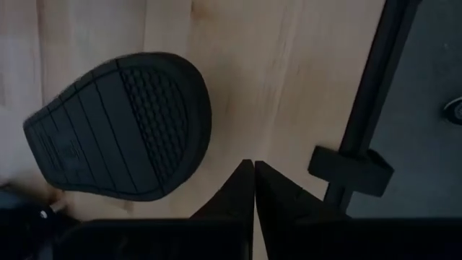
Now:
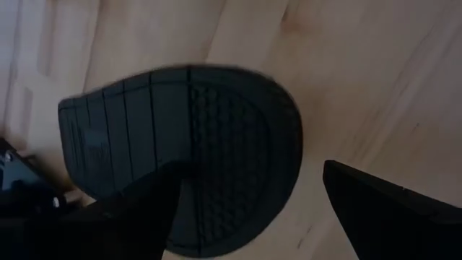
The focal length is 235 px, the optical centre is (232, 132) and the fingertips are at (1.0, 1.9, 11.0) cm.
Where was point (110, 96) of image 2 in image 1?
[67, 98]
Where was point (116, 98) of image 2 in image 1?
[72, 99]
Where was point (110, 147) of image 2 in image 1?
[78, 141]
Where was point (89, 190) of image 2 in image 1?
[71, 185]
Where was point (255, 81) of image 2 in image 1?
[162, 57]
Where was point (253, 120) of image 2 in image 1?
[167, 83]
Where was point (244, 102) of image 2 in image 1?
[158, 73]
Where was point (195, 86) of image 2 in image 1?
[123, 71]
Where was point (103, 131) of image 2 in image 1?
[69, 129]
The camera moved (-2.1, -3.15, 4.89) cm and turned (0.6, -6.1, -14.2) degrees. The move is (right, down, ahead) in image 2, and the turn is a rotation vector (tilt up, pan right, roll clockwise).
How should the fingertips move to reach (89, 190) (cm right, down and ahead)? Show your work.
Match in image 1: (71, 185)
Lens distortion: small
Corrected for the turn = (71, 185) rotated by (-0.6, 6.1, 14.2) degrees = (97, 148)
Shift in y = 148 - 190 = -42 px
Pixels from centre = 148 - 132 = 16 px
Depth = (focal length * move down - pixels from centre * move ahead) / shift = (235 * (-3.15) - 16 * 4.89) / (-42) = (-740.25 - 78.24) / (-42) = -818.49 / (-42) = 19.5 cm
Right of the camera: about -12.1 cm
Down from the camera: about 4.9 cm
Offset = (right, down, depth) - fingertips = (-12.1, 4.9, 19.5) - (1.0, 1.9, 11.0) = (-13.1, 3.0, 8.5) cm
Would the fingertips close on that exact spot? no
